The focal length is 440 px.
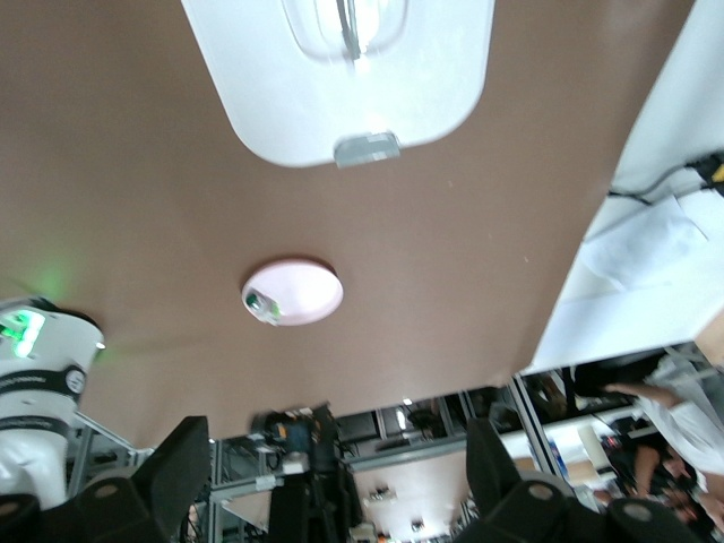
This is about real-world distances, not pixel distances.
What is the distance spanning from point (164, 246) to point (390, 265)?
1.277 ft

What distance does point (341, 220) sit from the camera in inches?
28.07

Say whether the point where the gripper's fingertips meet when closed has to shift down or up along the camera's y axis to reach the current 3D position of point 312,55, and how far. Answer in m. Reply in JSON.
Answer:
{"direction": "up", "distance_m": 0.242}

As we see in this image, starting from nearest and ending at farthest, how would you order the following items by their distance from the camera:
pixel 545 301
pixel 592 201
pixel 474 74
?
pixel 474 74 < pixel 592 201 < pixel 545 301

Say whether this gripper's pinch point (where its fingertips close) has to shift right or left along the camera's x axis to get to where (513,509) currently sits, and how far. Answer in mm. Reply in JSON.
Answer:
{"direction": "right", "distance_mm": 44}

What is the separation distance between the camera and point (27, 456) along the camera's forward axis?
2.092 ft

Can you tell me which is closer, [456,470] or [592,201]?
[592,201]

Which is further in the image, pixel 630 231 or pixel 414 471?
pixel 414 471

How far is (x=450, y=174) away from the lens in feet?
2.23

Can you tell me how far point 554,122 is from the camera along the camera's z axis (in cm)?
63.7

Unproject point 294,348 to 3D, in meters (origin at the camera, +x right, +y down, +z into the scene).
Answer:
(-0.161, 0.165, 0.996)

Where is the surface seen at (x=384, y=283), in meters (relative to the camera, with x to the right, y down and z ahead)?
(0.036, 0.014, 0.863)

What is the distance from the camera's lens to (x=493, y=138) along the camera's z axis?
0.64 metres

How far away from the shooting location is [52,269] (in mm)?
684

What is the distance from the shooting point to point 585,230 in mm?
844

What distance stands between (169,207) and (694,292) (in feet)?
4.12

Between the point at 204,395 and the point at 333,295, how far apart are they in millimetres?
492

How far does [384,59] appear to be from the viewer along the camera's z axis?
1.207 ft

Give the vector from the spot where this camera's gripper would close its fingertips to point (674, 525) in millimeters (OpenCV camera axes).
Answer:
(76, -9, -71)

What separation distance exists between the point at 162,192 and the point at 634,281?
39.28 inches

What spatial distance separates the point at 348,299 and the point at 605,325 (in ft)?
2.49

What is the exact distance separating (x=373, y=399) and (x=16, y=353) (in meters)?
0.86

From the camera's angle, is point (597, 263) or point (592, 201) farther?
point (597, 263)

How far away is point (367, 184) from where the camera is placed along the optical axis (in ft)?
2.19

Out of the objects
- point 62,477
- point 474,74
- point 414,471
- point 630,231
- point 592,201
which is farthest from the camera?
point 414,471

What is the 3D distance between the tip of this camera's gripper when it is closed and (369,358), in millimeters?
937

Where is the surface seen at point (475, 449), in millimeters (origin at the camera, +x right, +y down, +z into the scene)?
(35, 55, 138)
